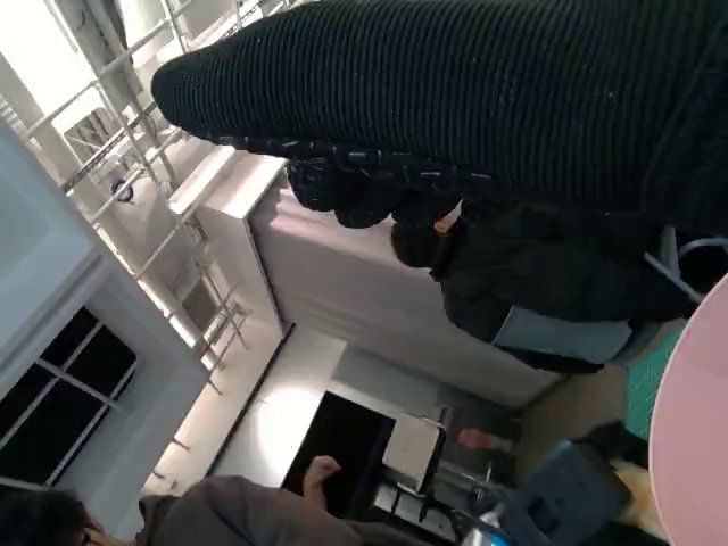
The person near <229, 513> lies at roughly 77 centimeters from the camera.
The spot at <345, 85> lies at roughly 7 centimeters from the camera.
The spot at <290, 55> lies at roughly 7 centimeters from the camera.
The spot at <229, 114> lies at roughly 8 centimeters from the camera.
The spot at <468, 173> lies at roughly 7 centimeters from the camera.
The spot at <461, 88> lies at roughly 7 centimeters from the camera.
